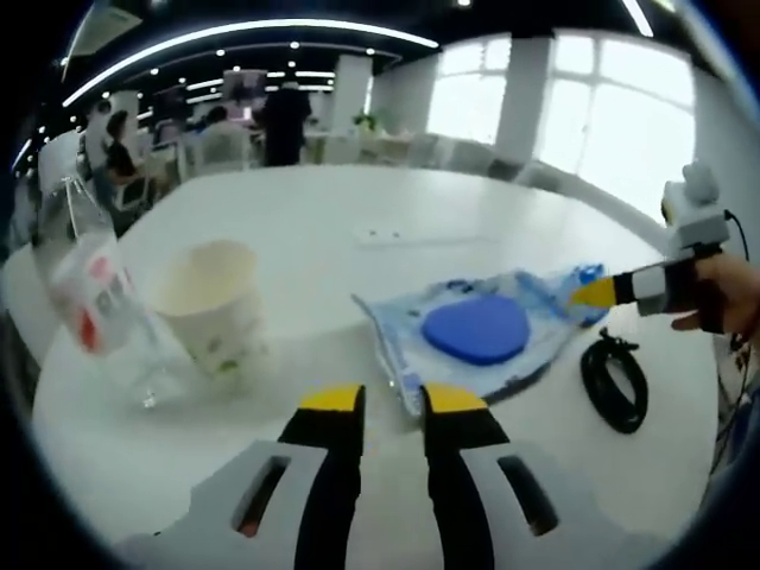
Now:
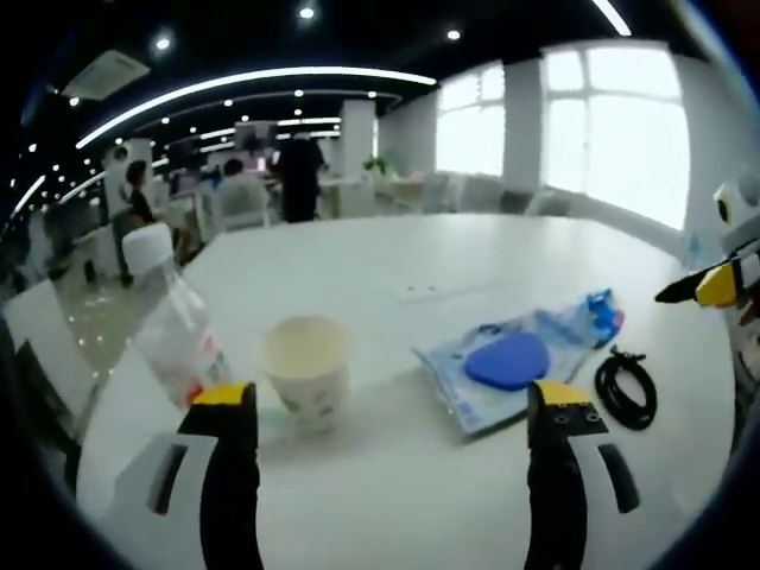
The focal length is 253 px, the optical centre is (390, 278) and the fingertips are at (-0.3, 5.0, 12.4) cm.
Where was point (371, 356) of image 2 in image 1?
[309, 305]
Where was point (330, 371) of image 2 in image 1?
[217, 307]
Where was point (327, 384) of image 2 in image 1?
[222, 328]
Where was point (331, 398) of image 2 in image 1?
[232, 348]
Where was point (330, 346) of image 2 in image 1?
[234, 276]
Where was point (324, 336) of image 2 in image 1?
[231, 265]
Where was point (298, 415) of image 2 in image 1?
[200, 368]
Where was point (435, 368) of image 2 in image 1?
[379, 324]
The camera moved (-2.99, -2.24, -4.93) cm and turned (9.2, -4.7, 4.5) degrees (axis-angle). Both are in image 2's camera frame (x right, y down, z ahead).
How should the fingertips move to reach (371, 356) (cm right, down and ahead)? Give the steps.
Same point in image 1: (309, 305)
Lens distortion: small
Without the rotation = (309, 305) rotated by (-9.2, 4.7, -4.5) degrees = (333, 352)
Disparity in x = 333 - 371 = -38 px
Pixels from centre = 333 - 390 = -57 px
Depth = (focal length · move right - pixels from centre · move ahead) / disparity = (253 · (-2.99) - (-57) · (-4.93)) / (-38) = (-756.47 - 281.01) / (-38) = -1037.48 / (-38) = 27.3 cm
Right of the camera ≈ -2.2 cm
Down from the camera ≈ 8.8 cm
From the fingertips = (right, down, depth) - fingertips = (-2.2, 8.8, 27.3) - (-0.3, 5.0, 12.4) = (-1.9, 3.8, 14.9) cm
Would closing now pinch that exact spot? no
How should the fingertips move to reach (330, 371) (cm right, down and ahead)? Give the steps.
Same point in image 1: (217, 307)
Lens distortion: too large to triangulate
Estimated depth ≈ 14.4 cm
Right of the camera ≈ -3.7 cm
Down from the camera ≈ 5.7 cm
From the fingertips = (right, down, depth) - fingertips = (-3.7, 5.7, 14.4) - (-0.3, 5.0, 12.4) = (-3.4, 0.7, 2.0) cm
Would closing now pinch that exact spot? no
